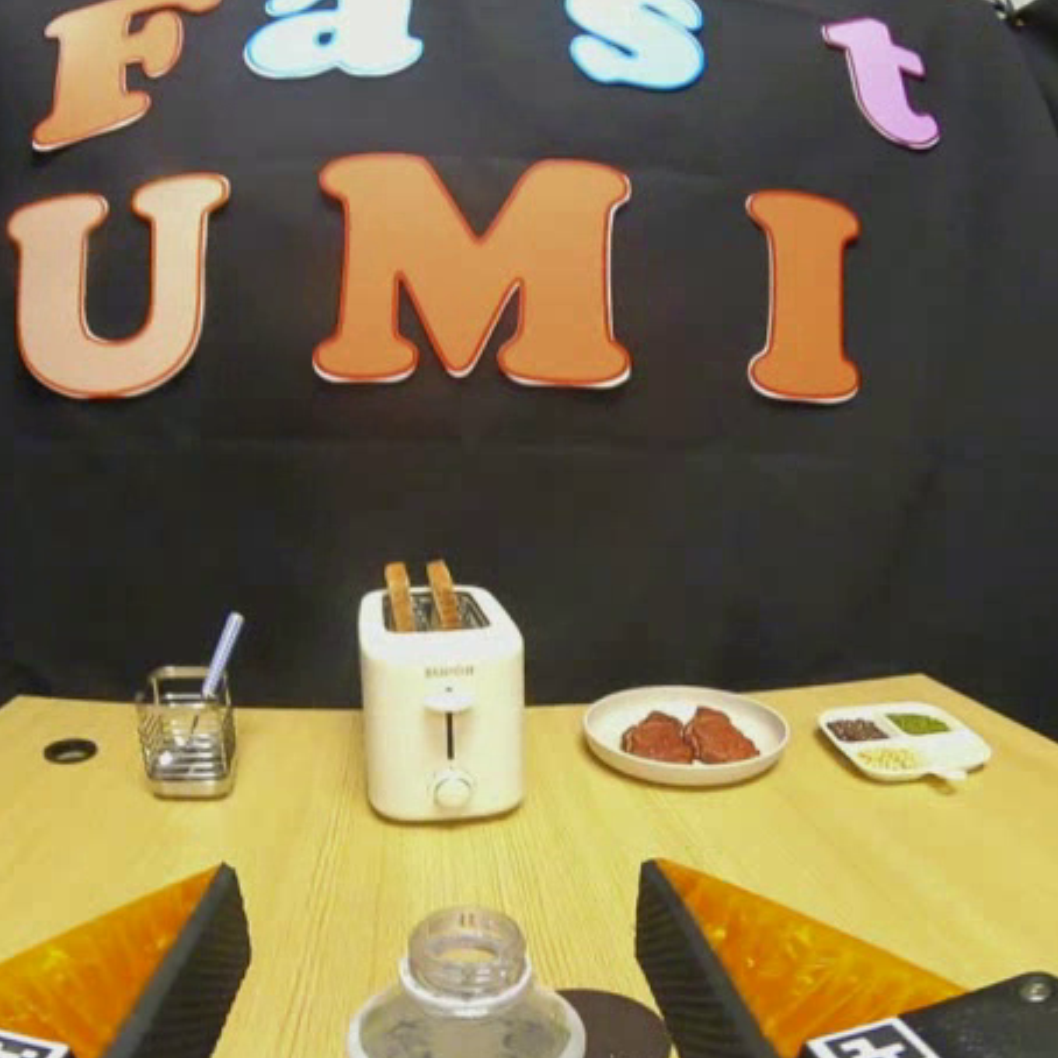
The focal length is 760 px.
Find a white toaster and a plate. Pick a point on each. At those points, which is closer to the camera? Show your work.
White toaster: at (439, 676), depth ~ 53.0 cm
Plate: at (676, 700), depth ~ 73.5 cm
Depths: 53.0 < 73.5
Closer: white toaster
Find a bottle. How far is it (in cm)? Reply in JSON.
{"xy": [471, 1045], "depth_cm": 15.0}
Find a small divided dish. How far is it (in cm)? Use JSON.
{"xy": [905, 742], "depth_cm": 60.5}
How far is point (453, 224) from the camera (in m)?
0.77
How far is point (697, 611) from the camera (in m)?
0.86
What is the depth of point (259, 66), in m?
0.73
